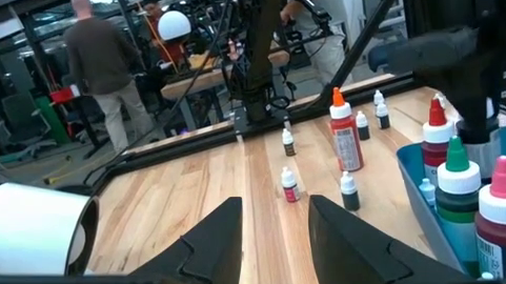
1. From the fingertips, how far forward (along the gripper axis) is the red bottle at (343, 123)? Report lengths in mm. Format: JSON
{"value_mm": 358}
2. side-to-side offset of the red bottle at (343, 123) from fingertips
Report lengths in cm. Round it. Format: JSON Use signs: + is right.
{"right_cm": 12}
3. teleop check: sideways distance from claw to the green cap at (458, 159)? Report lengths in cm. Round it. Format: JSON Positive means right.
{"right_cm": 14}
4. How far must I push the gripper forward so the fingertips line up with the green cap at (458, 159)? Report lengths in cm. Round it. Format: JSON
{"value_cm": 13}
